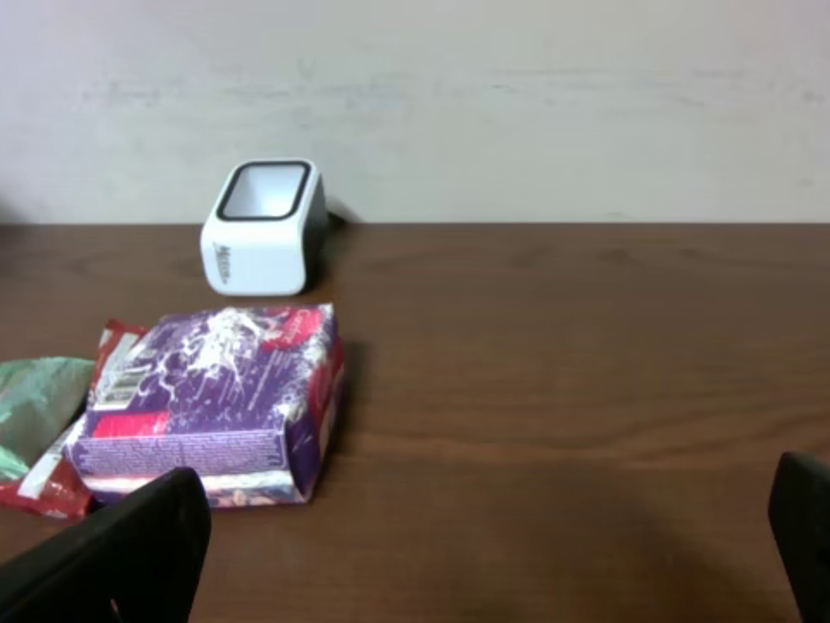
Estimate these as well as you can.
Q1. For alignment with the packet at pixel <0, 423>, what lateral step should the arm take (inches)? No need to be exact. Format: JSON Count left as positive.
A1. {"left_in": 10}

